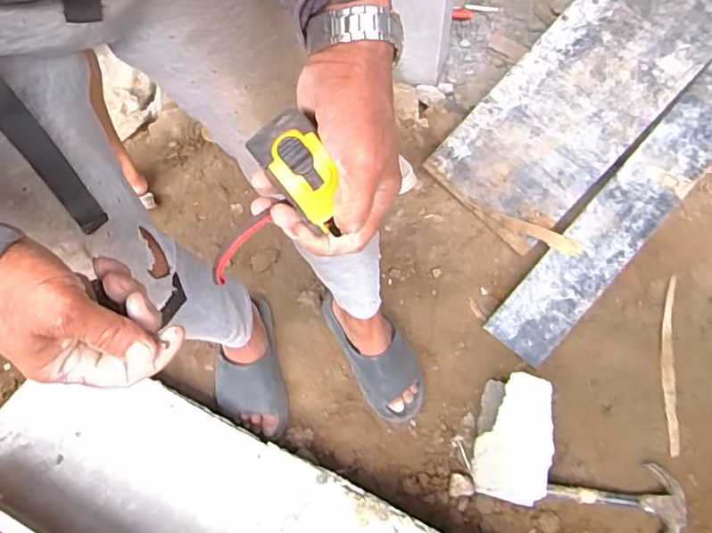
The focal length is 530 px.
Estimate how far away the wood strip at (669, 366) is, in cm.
101.9
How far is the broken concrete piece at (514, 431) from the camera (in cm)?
88.6
